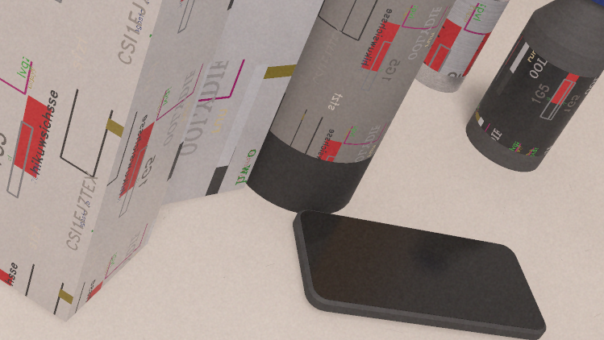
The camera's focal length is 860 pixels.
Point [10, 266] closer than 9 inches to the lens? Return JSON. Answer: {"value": false}
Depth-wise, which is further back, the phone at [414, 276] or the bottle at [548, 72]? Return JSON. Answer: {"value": "bottle"}
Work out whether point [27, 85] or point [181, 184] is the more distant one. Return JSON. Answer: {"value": "point [181, 184]"}
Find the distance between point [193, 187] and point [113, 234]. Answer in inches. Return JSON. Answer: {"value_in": 3.7}
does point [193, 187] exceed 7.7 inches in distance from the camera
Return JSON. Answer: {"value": true}
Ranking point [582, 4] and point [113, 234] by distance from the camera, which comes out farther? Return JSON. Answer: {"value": "point [582, 4]"}
